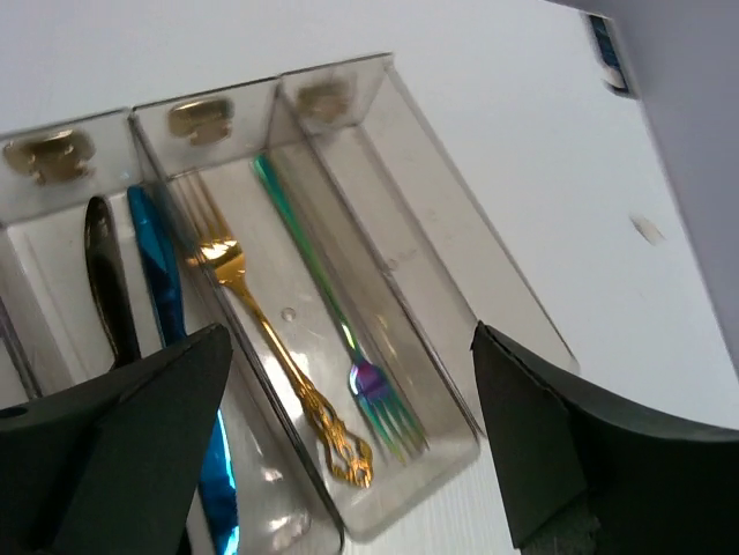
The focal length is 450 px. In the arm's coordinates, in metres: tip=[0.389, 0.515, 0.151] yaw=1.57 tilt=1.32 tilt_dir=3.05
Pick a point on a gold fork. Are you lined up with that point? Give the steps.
Gold fork: at (277, 347)
Where the gripper would land if lowered vertically: (282, 396)
Gap right in the image ≈ -0.005 m
Gap up in the image ≈ 0.027 m
Image right, in the arm's axes = (cos(yaw), sin(yaw)) = (cos(1.57), sin(1.57)) = (0.001, 1.000)
Image up, in the arm's axes = (-sin(yaw), cos(yaw)) = (-1.000, 0.001)
Move = gap right × image right + gap up × image up = -0.005 × (0.001, 1.000) + 0.027 × (-1.000, 0.001) = (-0.027, -0.005) m
New position = tip + move = (0.389, 0.515) + (-0.027, -0.005) = (0.362, 0.510) m
Distance to move = √((-0.027)² + (-0.005)²) = 0.027 m
Lined up (within 0.02 m)? 0.027 ≥ 0.02, so no
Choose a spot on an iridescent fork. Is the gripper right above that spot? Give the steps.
Iridescent fork: at (335, 306)
Where the gripper would land if lowered vertically: (282, 396)
Gap right in the image ≈ 0.029 m
Gap up in the image ≈ 0.058 m
Image right, in the arm's axes = (cos(yaw), sin(yaw)) = (cos(1.57), sin(1.57)) = (0.001, 1.000)
Image up, in the arm's axes = (-sin(yaw), cos(yaw)) = (-1.000, 0.001)
Move = gap right × image right + gap up × image up = 0.029 × (0.001, 1.000) + 0.058 × (-1.000, 0.001) = (-0.058, 0.029) m
New position = tip + move = (0.389, 0.515) + (-0.058, 0.029) = (0.331, 0.544) m
Distance to move = √((-0.058)² + 0.029²) = 0.065 m
Lined up (within 0.02 m)? 0.065 ≥ 0.02, so no
